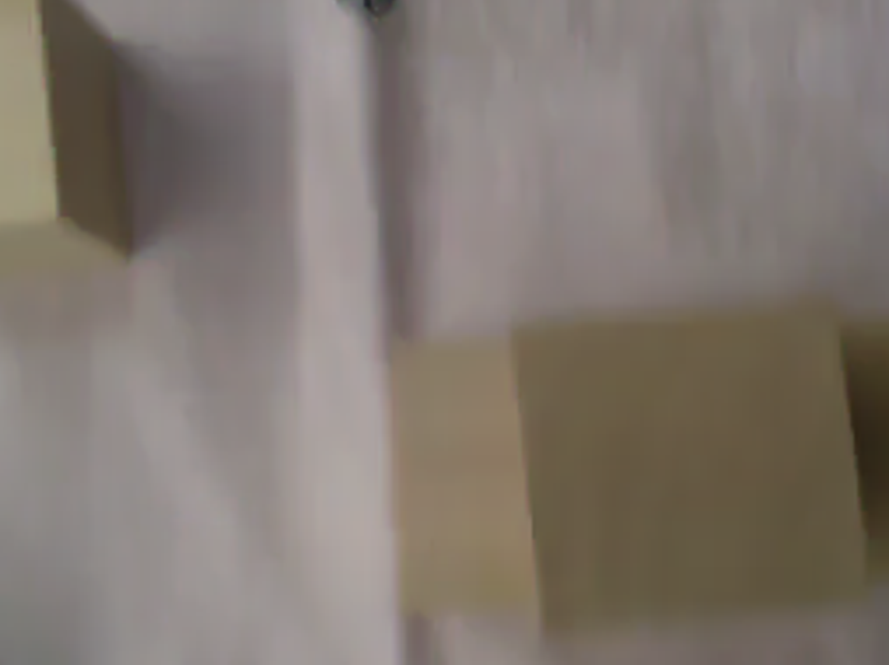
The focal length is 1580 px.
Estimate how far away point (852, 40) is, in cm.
40.7
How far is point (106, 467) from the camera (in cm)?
38.8
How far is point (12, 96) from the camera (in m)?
0.336
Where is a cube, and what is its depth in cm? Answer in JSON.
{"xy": [635, 488], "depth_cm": 27.8}
